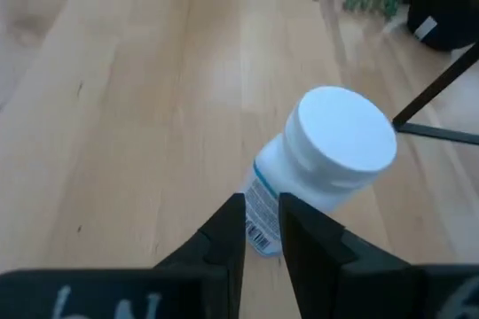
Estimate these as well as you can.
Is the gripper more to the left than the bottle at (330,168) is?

yes

